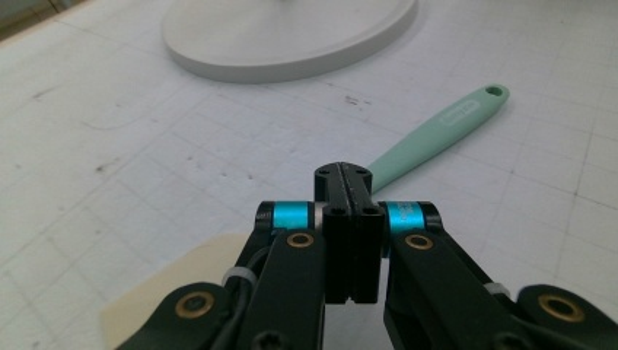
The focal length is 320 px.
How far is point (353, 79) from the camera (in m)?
0.19
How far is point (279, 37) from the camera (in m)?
0.22
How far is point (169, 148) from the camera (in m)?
0.18
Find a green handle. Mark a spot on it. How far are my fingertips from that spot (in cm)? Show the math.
Where the fingertips would meet: pixel (336, 195), depth: about 11.4 cm
Green handle: pixel (451, 124), depth: about 14.8 cm
Forward = object depth - fingertip depth = 14.8 - 11.4 = 3.4 cm
Right of the fingertips: about 5.7 cm
Down from the fingertips: about -3.1 cm
Total distance = sqrt(forward^2 + right^2 + down^2) = sqrt(3.4^2 + 5.7^2 + (-3.1)^2) = 7.3 cm
